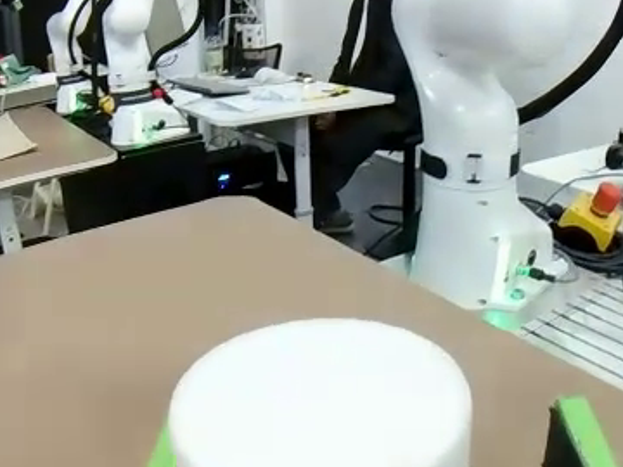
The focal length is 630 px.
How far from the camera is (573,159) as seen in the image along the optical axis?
111.9 cm

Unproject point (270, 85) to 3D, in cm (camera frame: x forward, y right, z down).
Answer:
(218.3, -15.0, -52.4)

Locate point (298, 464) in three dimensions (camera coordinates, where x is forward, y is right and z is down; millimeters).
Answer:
(88, -2, 34)

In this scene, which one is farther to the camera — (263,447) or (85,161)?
(85,161)

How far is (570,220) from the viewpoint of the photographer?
0.834 m

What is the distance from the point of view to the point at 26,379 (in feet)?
1.351

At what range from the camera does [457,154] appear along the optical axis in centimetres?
66.1

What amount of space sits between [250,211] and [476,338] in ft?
1.109

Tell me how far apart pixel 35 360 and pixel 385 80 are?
6.458 ft

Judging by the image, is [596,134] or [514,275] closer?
[514,275]

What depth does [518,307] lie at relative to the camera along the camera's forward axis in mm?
695

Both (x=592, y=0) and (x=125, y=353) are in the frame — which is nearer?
(x=125, y=353)

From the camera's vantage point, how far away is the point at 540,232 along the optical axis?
74.5 cm

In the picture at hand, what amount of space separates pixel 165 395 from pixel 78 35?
7.138 ft

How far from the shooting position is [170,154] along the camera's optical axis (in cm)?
171.7

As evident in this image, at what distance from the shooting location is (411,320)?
0.459 metres

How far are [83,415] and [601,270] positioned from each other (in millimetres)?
695
